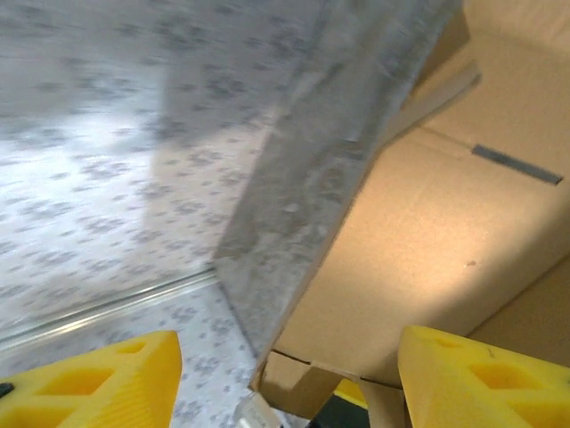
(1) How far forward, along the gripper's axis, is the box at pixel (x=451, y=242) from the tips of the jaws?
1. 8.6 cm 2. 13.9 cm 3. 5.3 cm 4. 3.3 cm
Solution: 2
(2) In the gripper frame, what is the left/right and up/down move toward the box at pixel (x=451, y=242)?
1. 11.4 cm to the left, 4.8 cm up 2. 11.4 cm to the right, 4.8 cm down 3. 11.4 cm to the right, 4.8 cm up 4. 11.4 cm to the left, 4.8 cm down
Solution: 2
